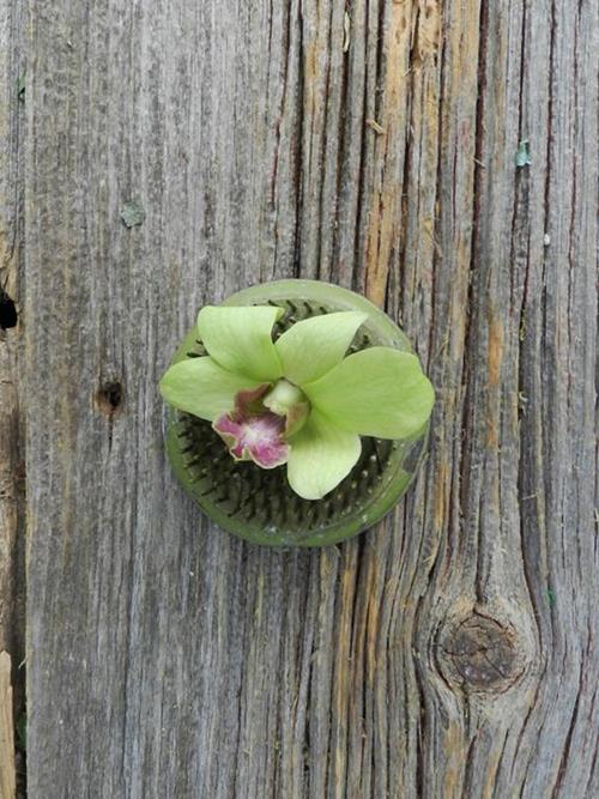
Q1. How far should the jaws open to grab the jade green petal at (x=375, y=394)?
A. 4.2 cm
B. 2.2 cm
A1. B.

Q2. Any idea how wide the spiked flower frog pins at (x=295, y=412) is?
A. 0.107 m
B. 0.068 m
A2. B.

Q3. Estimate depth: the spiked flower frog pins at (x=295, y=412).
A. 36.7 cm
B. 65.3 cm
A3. A.

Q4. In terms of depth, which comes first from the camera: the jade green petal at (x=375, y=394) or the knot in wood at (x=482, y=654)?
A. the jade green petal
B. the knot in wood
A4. A.

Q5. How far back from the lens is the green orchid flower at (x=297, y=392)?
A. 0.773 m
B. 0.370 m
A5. B.

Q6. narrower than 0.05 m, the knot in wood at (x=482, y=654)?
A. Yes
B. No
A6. A.

